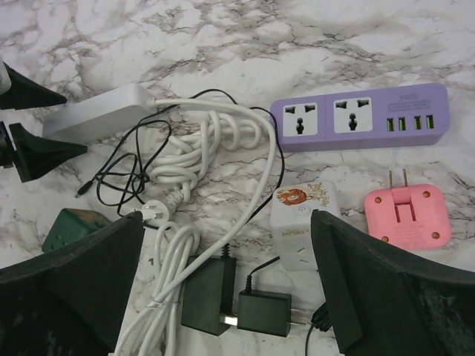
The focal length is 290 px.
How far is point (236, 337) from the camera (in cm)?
30.3
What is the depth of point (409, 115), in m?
0.257
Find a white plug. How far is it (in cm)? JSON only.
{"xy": [152, 210], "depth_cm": 31.6}
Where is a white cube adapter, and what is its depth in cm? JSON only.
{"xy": [302, 215], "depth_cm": 22.9}
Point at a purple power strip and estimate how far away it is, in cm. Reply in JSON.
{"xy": [360, 116], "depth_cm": 27.2}
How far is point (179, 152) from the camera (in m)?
0.325
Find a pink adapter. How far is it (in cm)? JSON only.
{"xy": [406, 215], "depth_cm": 25.7}
